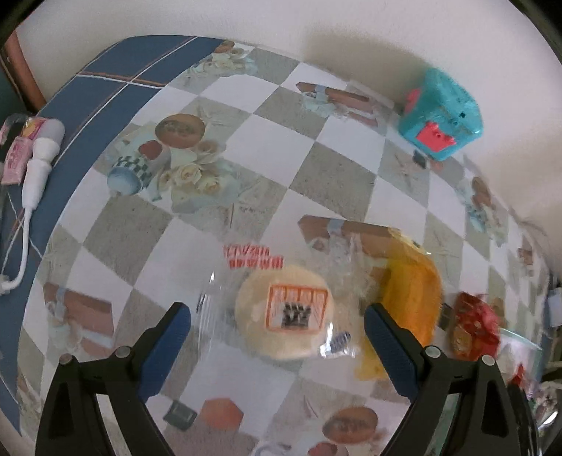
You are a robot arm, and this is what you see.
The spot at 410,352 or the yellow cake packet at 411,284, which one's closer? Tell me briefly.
The spot at 410,352 sits closer.
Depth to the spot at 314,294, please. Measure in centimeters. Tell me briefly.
Roughly 10.8 cm from the viewpoint.
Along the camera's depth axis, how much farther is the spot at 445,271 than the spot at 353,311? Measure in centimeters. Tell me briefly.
About 2.5 cm further away.
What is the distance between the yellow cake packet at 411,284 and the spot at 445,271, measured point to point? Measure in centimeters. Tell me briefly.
It comes to 9.4 cm.
